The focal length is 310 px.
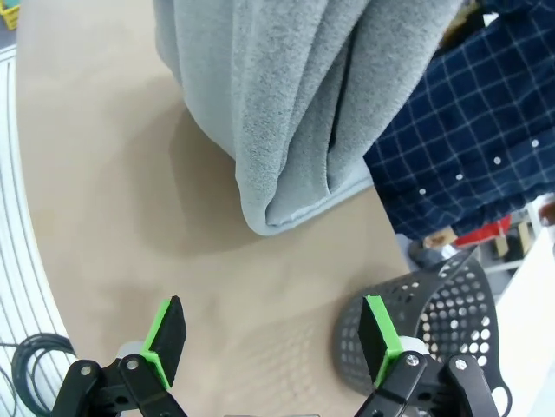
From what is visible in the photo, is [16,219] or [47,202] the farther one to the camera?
[16,219]

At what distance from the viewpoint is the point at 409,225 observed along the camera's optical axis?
66.2 centimetres

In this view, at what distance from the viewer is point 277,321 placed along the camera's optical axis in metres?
0.449

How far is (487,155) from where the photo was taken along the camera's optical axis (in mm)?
442

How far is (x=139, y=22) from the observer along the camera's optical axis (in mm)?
475

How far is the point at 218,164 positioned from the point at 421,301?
0.344 meters

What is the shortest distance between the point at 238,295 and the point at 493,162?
46.8 cm

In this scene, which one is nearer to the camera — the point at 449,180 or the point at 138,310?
the point at 138,310

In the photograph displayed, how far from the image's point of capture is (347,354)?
0.423 m

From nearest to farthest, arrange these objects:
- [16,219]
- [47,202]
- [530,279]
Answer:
[47,202] → [16,219] → [530,279]

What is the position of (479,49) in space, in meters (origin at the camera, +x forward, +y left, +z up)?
(0.381, -0.323, 0.269)

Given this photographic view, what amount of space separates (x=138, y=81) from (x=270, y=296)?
1.325ft

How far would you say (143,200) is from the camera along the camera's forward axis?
0.410 m

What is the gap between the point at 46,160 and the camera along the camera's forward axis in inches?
14.05

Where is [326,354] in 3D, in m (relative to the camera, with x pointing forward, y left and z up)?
(0.470, -0.077, -0.221)

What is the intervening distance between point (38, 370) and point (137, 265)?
0.297m

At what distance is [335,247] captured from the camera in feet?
1.730

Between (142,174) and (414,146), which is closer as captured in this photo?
(142,174)

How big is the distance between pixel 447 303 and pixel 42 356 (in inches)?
27.57

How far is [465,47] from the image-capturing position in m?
0.407

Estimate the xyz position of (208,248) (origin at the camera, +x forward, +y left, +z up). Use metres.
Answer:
(0.434, 0.098, -0.046)

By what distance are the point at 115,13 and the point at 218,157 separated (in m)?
0.371

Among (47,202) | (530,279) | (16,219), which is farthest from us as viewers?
(530,279)
